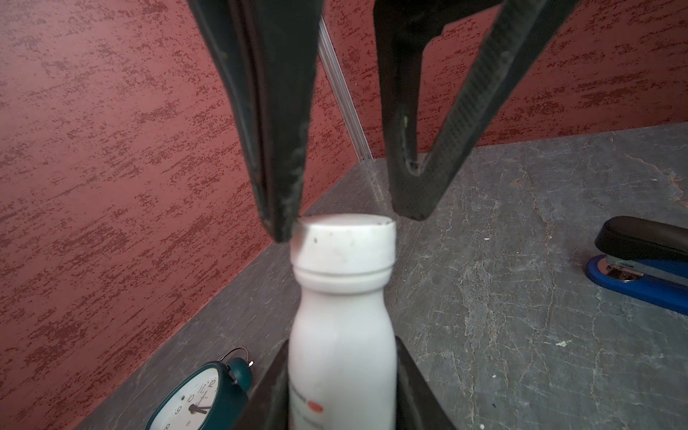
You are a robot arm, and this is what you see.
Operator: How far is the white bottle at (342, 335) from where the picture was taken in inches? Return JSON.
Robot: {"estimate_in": 2.5}
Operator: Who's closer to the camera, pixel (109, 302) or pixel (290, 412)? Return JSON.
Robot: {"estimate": "pixel (290, 412)"}
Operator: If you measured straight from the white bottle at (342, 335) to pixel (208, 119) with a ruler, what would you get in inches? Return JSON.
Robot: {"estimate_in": 21.7}
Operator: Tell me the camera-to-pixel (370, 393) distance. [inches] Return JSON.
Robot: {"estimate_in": 2.5}
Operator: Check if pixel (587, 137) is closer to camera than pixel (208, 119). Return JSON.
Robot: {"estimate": true}
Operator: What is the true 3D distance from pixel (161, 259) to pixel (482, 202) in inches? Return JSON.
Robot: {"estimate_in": 22.7}
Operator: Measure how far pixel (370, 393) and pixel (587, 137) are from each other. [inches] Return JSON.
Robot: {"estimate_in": 21.5}
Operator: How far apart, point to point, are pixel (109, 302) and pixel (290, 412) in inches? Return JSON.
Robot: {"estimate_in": 20.2}
